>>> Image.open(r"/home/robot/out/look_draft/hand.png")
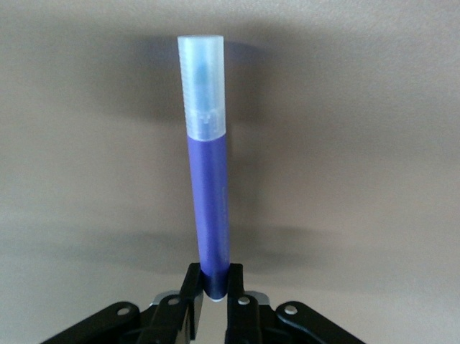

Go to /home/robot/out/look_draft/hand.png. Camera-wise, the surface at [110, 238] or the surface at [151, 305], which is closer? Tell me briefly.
Looks like the surface at [151, 305].

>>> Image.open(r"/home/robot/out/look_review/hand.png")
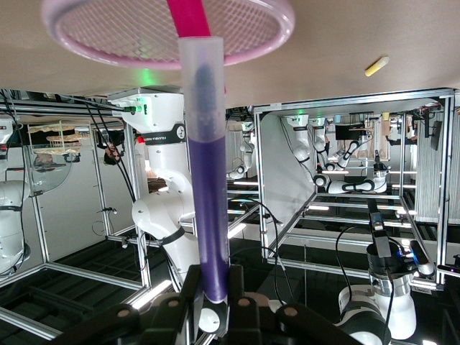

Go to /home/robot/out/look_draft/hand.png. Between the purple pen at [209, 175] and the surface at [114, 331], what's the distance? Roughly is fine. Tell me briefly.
Close to 66 mm.

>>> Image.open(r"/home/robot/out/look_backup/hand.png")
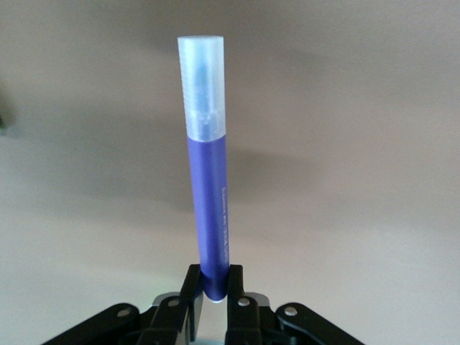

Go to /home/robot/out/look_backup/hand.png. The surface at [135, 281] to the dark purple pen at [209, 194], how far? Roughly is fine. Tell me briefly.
Around 218 mm.

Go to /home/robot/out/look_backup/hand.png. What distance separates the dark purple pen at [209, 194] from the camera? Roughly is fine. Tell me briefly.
112 mm, roughly.

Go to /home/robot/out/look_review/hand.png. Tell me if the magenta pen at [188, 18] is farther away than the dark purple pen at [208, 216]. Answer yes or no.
No

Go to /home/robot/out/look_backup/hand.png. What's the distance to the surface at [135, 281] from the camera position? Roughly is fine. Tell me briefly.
That's 284 mm.

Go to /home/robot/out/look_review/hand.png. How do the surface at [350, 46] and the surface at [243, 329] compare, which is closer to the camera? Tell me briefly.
The surface at [243, 329] sits closer.

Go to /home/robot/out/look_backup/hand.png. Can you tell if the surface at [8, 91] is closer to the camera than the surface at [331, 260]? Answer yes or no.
Yes

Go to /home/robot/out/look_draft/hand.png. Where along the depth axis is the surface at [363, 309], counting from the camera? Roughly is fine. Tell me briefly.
The depth is 169 mm.

